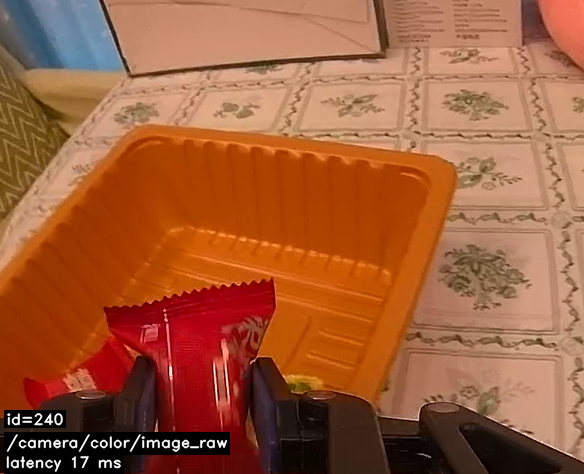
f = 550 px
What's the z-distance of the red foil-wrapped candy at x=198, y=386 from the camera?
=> 127 mm.
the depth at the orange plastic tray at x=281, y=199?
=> 331 mm.
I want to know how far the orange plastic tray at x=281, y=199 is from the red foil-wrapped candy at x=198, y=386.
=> 212 mm.
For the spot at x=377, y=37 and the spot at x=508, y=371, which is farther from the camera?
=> The spot at x=377, y=37.
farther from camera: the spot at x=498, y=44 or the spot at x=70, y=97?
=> The spot at x=70, y=97.
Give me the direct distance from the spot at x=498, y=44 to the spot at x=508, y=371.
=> 340 mm.
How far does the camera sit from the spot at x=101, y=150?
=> 465 mm.
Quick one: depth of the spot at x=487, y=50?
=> 481 mm.
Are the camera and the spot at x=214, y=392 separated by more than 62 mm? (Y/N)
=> Y.
